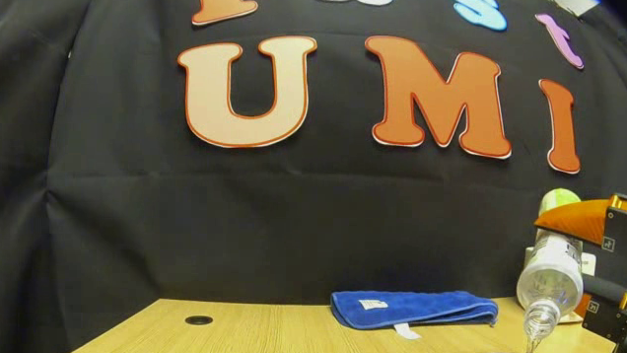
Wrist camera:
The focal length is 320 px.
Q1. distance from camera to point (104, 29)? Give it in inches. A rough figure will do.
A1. about 25 in

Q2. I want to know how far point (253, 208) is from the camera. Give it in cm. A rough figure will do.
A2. about 69 cm

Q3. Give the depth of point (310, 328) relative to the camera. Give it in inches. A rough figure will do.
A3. about 21 in

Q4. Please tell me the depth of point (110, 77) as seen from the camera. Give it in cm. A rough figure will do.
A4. about 64 cm

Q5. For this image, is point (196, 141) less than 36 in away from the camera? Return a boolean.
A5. true

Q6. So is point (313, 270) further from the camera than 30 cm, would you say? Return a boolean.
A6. true

